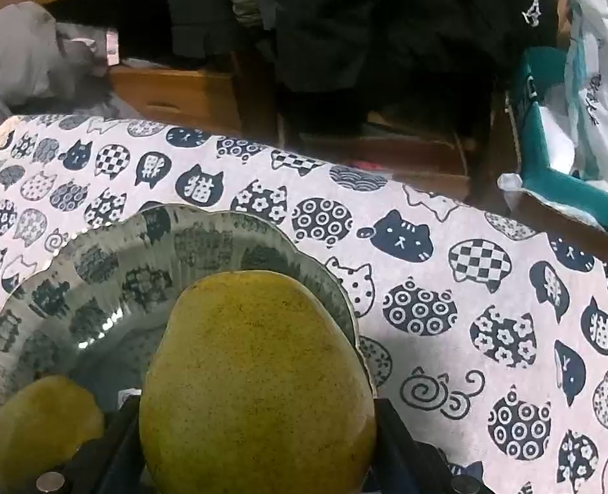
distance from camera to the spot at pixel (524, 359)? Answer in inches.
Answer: 7.3
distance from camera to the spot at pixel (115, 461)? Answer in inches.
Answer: 2.9
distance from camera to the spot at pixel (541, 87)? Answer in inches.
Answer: 16.7
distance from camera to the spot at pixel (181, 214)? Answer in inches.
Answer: 10.9
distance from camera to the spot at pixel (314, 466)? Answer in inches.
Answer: 3.0
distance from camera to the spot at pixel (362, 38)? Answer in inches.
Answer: 16.4
